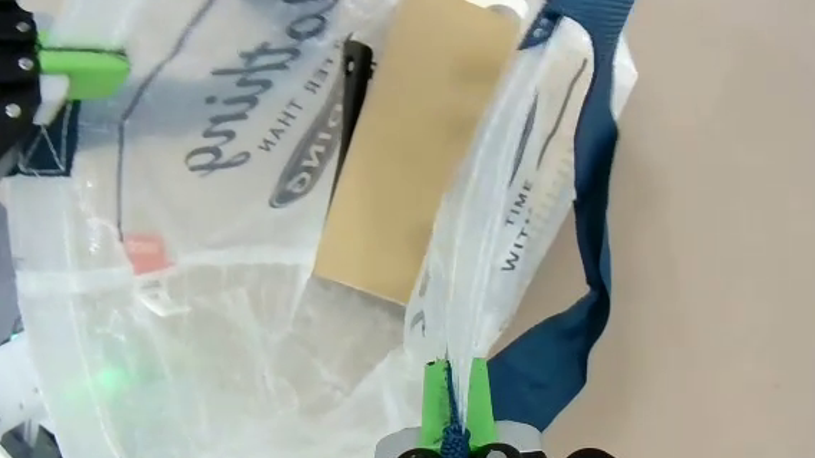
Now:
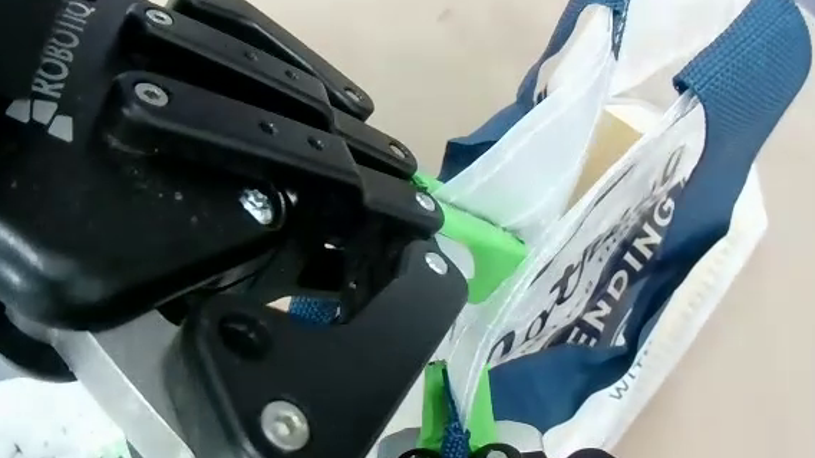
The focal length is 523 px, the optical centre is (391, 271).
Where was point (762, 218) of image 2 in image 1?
[632, 72]
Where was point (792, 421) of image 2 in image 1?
[697, 268]
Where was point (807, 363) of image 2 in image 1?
[703, 210]
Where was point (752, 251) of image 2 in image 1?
[627, 106]
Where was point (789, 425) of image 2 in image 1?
[695, 273]
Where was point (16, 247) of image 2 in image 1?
out of view
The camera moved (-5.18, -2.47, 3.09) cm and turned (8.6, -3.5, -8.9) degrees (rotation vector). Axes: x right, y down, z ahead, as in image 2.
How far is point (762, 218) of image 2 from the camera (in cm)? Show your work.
Same point in image 1: (632, 72)
Lens distortion: too large to triangulate
Depth by eye ≈ 30.6 cm
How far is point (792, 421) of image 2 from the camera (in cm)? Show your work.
Same point in image 1: (697, 268)
Lens distortion: too large to triangulate
Depth by eye ≈ 29.0 cm
